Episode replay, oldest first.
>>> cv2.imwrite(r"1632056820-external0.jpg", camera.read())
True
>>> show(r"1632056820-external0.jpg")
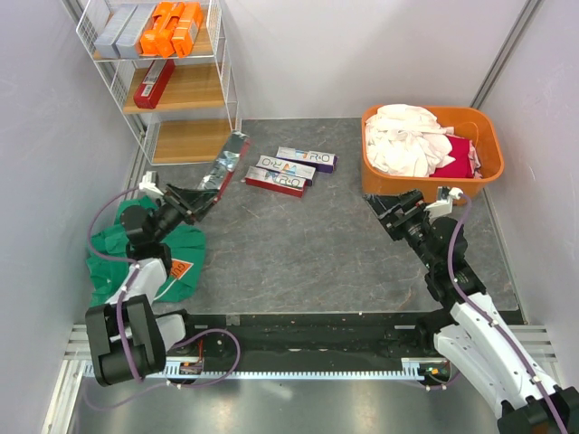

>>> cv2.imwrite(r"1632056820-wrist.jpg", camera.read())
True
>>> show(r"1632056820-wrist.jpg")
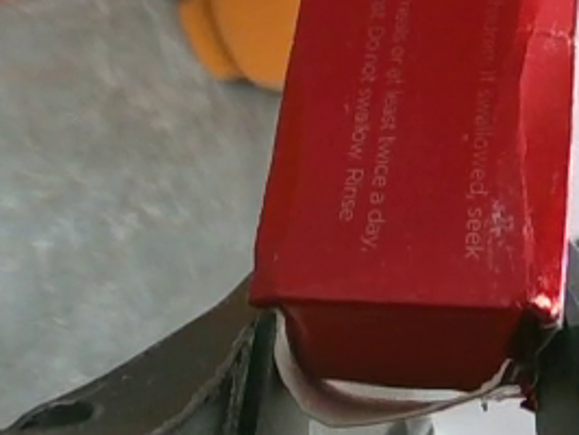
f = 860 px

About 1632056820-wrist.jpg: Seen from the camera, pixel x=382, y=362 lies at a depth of 11.9 centimetres.
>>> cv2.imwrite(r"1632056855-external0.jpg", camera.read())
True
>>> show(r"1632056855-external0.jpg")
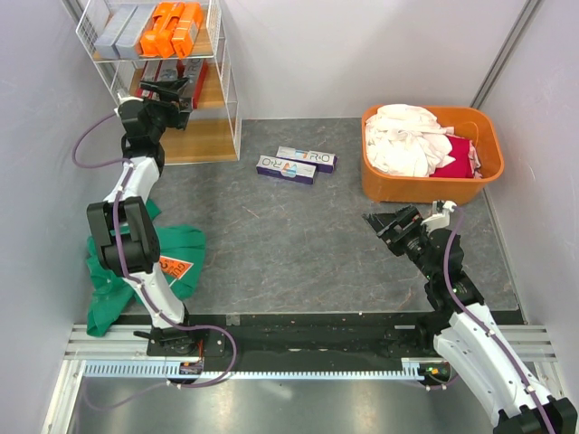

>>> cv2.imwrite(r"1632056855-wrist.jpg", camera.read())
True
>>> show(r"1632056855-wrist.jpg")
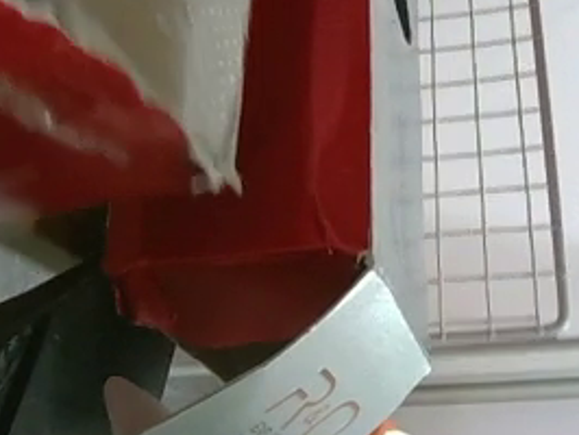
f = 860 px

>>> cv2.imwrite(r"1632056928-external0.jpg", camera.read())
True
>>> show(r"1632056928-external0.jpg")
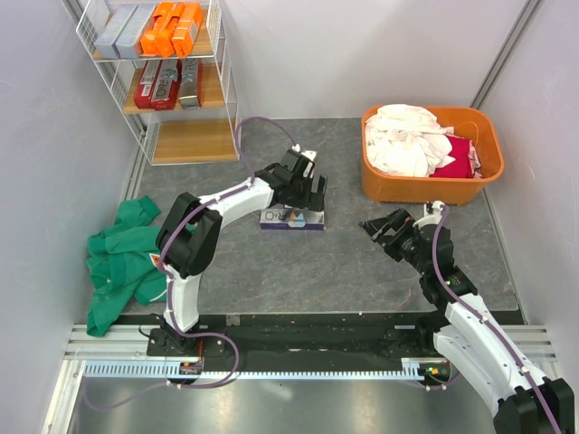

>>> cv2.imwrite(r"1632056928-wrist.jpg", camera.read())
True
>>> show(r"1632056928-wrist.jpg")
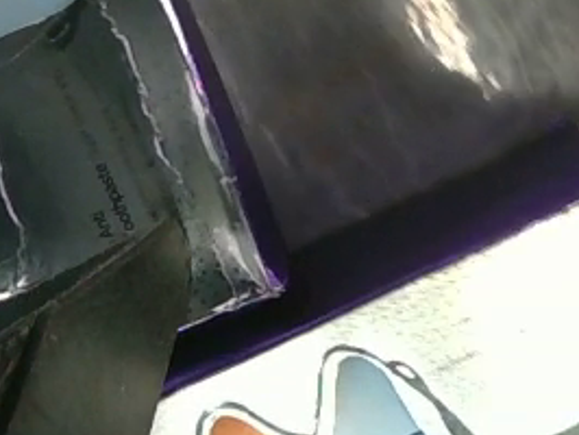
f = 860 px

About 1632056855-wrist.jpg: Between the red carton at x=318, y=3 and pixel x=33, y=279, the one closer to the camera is the red carton at x=318, y=3.
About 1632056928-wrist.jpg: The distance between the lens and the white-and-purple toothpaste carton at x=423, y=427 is 17.2 centimetres.
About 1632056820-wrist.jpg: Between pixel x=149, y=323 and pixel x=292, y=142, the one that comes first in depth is pixel x=292, y=142.
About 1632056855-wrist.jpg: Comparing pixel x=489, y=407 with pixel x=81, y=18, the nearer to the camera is pixel x=81, y=18.
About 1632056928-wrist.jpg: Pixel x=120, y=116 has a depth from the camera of 14.7 centimetres.
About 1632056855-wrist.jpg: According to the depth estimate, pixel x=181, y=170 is 9.0 centimetres from the camera.
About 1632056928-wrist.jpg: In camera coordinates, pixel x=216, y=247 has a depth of 15.6 centimetres.
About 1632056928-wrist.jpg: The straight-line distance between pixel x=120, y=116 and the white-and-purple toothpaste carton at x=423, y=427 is 8.4 centimetres.
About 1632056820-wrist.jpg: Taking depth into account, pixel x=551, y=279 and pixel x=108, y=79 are 42.7 centimetres apart.
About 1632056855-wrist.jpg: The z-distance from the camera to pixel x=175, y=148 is 8.6 centimetres.
